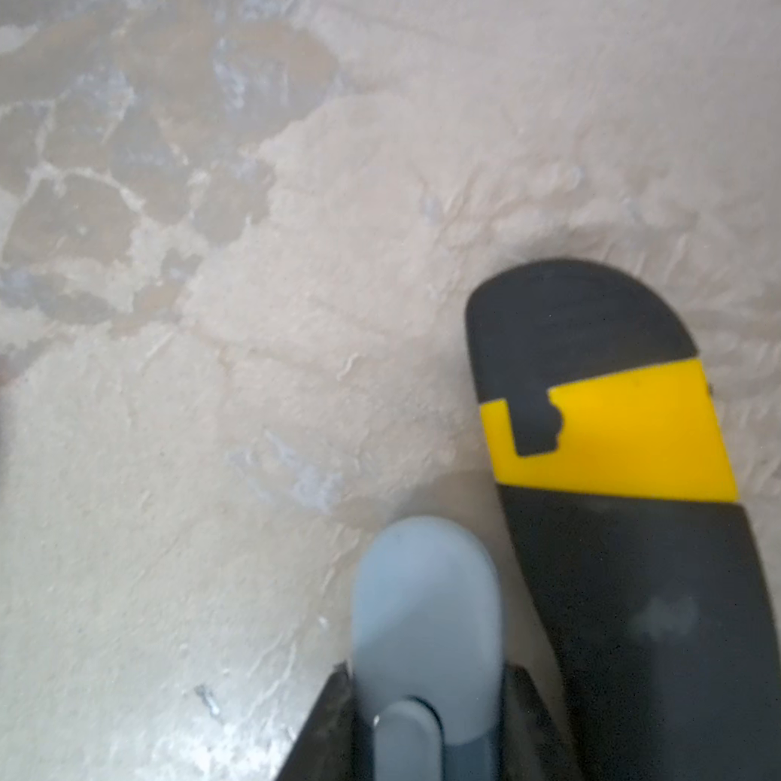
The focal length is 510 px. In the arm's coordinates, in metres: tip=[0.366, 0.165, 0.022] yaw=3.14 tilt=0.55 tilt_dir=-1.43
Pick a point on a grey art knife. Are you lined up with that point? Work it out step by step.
Grey art knife: pixel (424, 591)
Spot straight below the gripper: (428, 709)
Gap right in the picture ~ 0.000 m
Gap up in the picture ~ 0.023 m
Picture right, in the arm's axes = (cos(yaw), sin(yaw)) = (cos(3.14), sin(3.14)) = (-1.000, 0.002)
Picture up, in the arm's axes = (-sin(yaw), cos(yaw)) = (-0.002, -1.000)
Move = gap right * picture right + gap up * picture up = 0.000 * (-1.000, 0.002) + 0.023 * (-0.002, -1.000) = (0.000, -0.023) m
New position = tip + move = (0.366, 0.165) + (0.000, -0.023) = (0.366, 0.142) m
Length of the move = sqrt(0.000**2 + (-0.023)**2) = 0.023 m
Lined up (within 0.02 m)? 0.023 >= 0.02, so no
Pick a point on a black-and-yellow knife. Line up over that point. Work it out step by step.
Black-and-yellow knife: pixel (635, 521)
Spot straight below the gripper: (428, 709)
Gap right in the picture ~ 0.034 m
Gap up in the picture ~ 0.035 m
Picture right, in the arm's axes = (cos(yaw), sin(yaw)) = (cos(3.14), sin(3.14)) = (-1.000, 0.002)
Picture up, in the arm's axes = (-sin(yaw), cos(yaw)) = (-0.002, -1.000)
Move = gap right * picture right + gap up * picture up = 0.034 * (-1.000, 0.002) + 0.035 * (-0.002, -1.000) = (-0.034, -0.035) m
New position = tip + move = (0.366, 0.165) + (-0.034, -0.035) = (0.332, 0.130) m
Length of the move = sqrt((-0.034)**2 + (-0.035)**2) = 0.049 m
Lined up before moving (within 0.02 m)? 0.049 >= 0.02, so no
